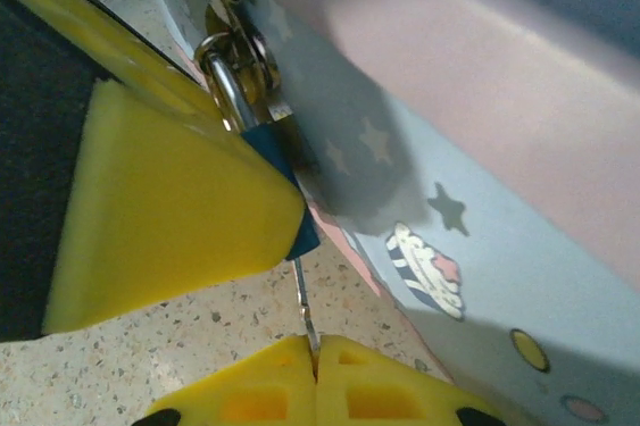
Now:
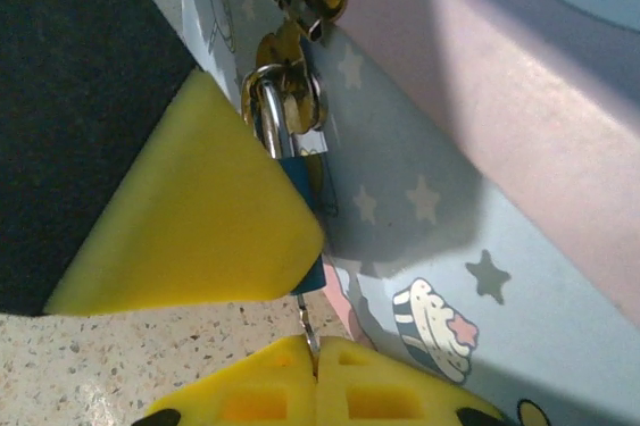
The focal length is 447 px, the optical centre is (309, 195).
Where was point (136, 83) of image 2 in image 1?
moved
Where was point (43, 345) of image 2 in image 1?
hidden
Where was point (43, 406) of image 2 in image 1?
[39, 383]
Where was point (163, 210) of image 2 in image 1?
moved
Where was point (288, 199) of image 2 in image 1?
moved
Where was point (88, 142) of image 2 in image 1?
moved
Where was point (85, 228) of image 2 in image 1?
moved
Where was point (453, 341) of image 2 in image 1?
moved
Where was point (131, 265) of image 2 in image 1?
moved
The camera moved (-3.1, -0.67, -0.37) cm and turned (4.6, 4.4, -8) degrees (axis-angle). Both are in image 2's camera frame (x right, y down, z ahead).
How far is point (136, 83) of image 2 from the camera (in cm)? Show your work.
Match in image 1: it moved, so can't triangulate
Estimated depth ≈ 4.8 cm
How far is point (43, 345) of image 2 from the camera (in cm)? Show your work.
Match in image 1: hidden, so can't triangulate
Estimated depth ≈ 17.1 cm
